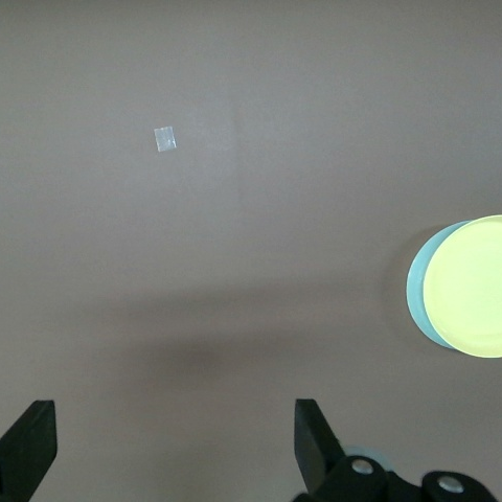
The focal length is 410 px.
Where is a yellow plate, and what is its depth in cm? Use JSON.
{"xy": [477, 282], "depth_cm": 53.2}
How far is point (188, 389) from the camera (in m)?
0.58
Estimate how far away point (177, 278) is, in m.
0.56
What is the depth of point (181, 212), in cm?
54.8
